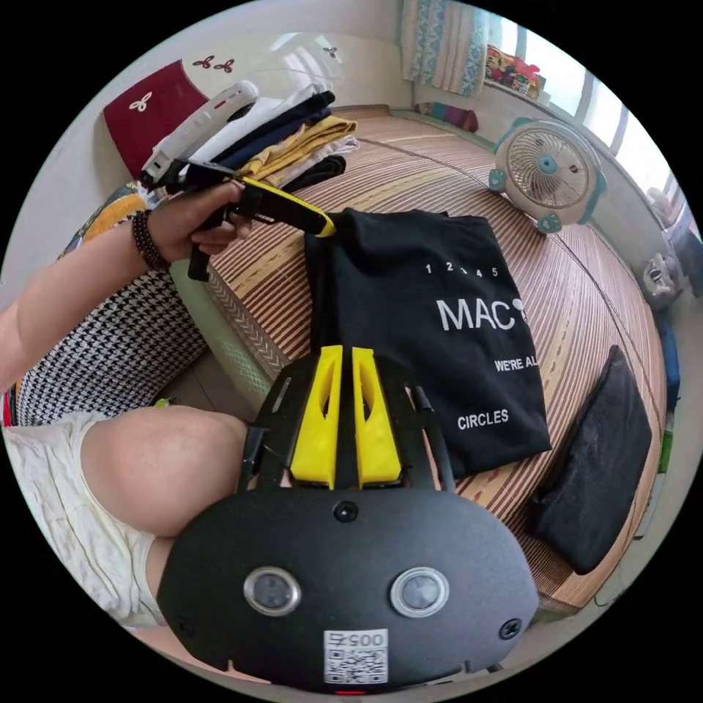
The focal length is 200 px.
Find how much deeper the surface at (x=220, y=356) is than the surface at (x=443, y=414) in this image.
About 11 cm

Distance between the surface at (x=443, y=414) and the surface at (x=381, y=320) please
About 14 cm

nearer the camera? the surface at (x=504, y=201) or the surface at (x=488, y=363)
The surface at (x=488, y=363)

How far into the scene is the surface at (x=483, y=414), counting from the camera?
About 22 cm

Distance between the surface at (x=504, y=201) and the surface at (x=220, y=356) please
About 83 cm

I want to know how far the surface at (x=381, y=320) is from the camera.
About 26 cm

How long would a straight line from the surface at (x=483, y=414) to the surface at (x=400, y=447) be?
About 21 cm

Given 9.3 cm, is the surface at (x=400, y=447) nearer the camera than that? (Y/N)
Y

